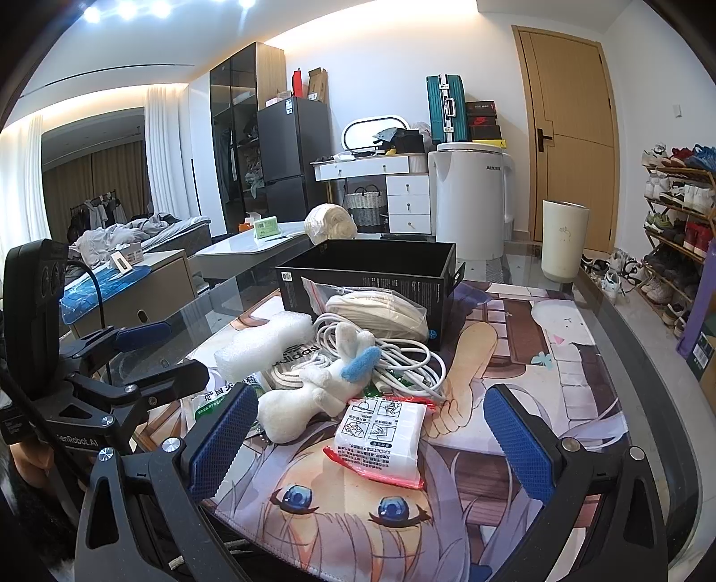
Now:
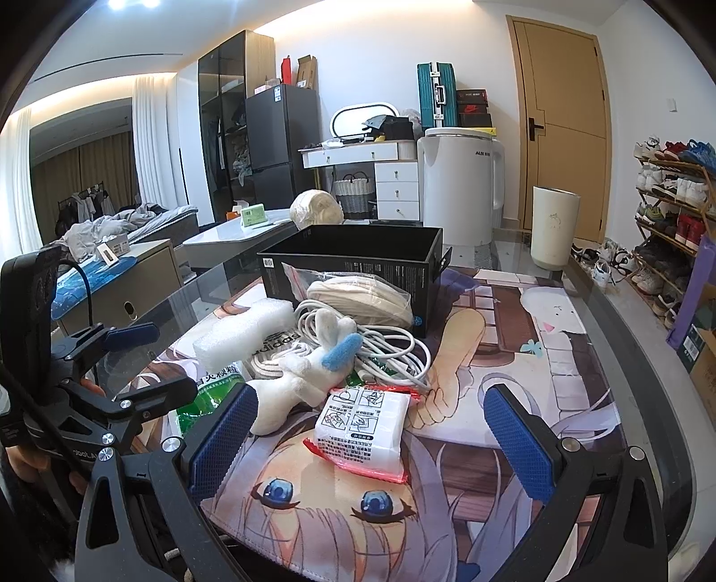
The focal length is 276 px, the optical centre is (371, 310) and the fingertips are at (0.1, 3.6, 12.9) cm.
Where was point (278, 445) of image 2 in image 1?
[297, 453]
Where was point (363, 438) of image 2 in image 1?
[382, 446]
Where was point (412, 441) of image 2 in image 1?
[428, 449]
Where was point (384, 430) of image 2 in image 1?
[401, 439]
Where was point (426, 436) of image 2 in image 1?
[441, 445]
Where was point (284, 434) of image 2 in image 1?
[303, 443]
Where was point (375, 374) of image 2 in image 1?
[392, 385]
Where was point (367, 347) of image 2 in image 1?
[384, 359]
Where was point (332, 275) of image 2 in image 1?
[351, 289]
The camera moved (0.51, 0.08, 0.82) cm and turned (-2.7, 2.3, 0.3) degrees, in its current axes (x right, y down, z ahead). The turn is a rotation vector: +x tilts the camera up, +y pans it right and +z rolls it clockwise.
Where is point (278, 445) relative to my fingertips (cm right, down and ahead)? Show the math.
Match in image 1: (297, 453)
Lens distortion: too large to triangulate
Depth by eye: about 15.9 cm
Right of the camera: about -6.2 cm
Down from the camera: about 8.9 cm
From the fingertips = (right, down, depth) - fingertips = (-6.2, 8.9, 15.9) - (0.1, 3.6, 12.9) = (-6.3, 5.3, 3.0) cm
Would closing now pinch that exact spot? no
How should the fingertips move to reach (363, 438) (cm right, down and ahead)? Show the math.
Match in image 1: (382, 446)
Lens distortion: small
Corrected for the turn = (382, 446) rotated by (2.7, -2.3, -0.3) degrees = (371, 430)
Shift in x = 371 - 363 = 8 px, too small to triangulate
Depth by eye: about 13.8 cm
Right of the camera: about -0.4 cm
Down from the camera: about 6.9 cm
From the fingertips = (right, down, depth) - fingertips = (-0.4, 6.9, 13.8) - (0.1, 3.6, 12.9) = (-0.5, 3.3, 0.9) cm
Would closing now pinch that exact spot? no
